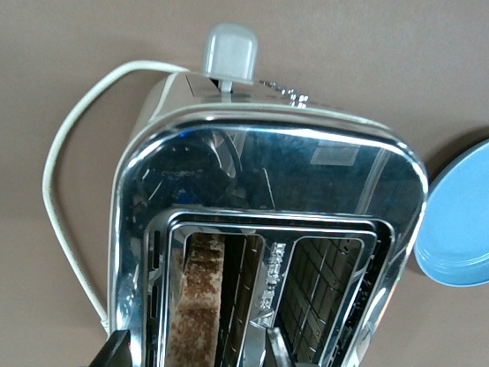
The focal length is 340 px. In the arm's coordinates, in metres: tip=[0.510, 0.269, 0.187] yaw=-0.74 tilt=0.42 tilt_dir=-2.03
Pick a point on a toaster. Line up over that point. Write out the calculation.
Toaster: at (312, 191)
Spot straight below the gripper: (199, 344)
Gap right in the image ≈ 0.053 m
Gap up in the image ≈ 0.070 m
Image right, in the arm's axes = (cos(yaw), sin(yaw)) = (cos(-0.74), sin(-0.74)) = (0.738, -0.674)
Image up, in the arm's axes = (-sin(yaw), cos(yaw)) = (0.674, 0.738)
Move = gap right * image right + gap up * image up = 0.053 * (0.738, -0.674) + 0.070 * (0.674, 0.738) = (0.086, 0.016) m
Target = tip + move = (0.510, 0.269) + (0.086, 0.016) = (0.596, 0.285) m
Length of the move = sqrt(0.086^2 + 0.016^2) = 0.087 m
Lined up to begin with (within 0.02 m)? 0.087 >= 0.02, so no
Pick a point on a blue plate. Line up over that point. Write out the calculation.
Blue plate: at (458, 242)
Spot straight below the gripper: (199, 344)
Gap right in the image ≈ 0.328 m
Gap up in the image ≈ -0.098 m (measured parallel to the ground, though from here the point appears above the landing spot)
Image right, in the arm's axes = (cos(yaw), sin(yaw)) = (cos(-0.74), sin(-0.74)) = (0.738, -0.674)
Image up, in the arm's axes = (-sin(yaw), cos(yaw)) = (0.674, 0.738)
Move = gap right * image right + gap up * image up = 0.328 * (0.738, -0.674) + (-0.098) * (0.674, 0.738) = (0.176, -0.293) m
Target = tip + move = (0.510, 0.269) + (0.176, -0.293) = (0.686, -0.024) m
Length of the move = sqrt(0.176^2 + (-0.293)^2) = 0.342 m
Lined up to begin with (within 0.02 m)? 0.342 >= 0.02, so no
